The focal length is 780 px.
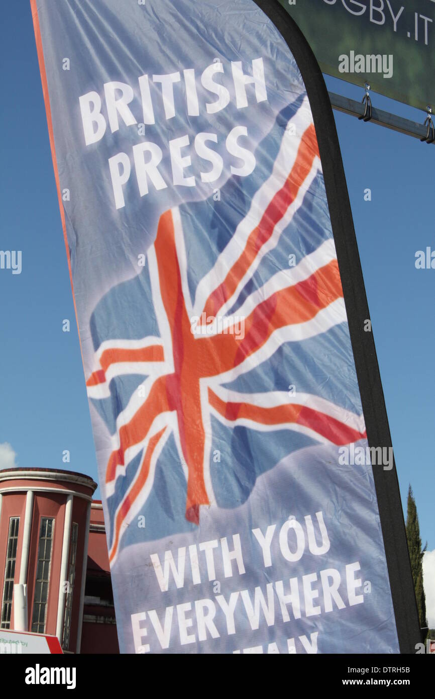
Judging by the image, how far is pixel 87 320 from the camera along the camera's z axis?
3621mm

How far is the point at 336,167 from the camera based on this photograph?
2785 millimetres

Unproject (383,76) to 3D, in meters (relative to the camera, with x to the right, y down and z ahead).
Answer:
(1.22, -2.01, 5.76)

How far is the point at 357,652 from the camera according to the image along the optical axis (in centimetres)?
247

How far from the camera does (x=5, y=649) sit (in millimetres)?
3627

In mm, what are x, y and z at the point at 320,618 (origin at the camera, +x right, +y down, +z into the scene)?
(342, 892, 2594)

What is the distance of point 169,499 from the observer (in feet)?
10.3

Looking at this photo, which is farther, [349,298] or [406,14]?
[406,14]

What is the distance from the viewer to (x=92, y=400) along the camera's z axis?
3543 mm

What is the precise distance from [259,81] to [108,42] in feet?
3.64

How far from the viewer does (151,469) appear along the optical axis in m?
3.22

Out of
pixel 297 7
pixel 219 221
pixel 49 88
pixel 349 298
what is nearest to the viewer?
pixel 349 298

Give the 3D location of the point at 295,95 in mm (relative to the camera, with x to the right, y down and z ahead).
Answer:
(297, -963, 2973)

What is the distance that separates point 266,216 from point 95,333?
3.40ft

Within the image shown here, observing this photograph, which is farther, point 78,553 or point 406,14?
point 78,553

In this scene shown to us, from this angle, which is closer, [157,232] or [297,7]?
[157,232]

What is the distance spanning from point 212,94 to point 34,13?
1.65 metres

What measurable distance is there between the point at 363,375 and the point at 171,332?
967mm

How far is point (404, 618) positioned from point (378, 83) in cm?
438

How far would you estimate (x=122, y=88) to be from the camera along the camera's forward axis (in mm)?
3707

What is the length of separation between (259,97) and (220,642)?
210 centimetres

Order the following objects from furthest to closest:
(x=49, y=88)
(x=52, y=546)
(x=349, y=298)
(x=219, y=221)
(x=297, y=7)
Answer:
(x=52, y=546)
(x=297, y=7)
(x=49, y=88)
(x=219, y=221)
(x=349, y=298)

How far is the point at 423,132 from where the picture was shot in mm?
5500
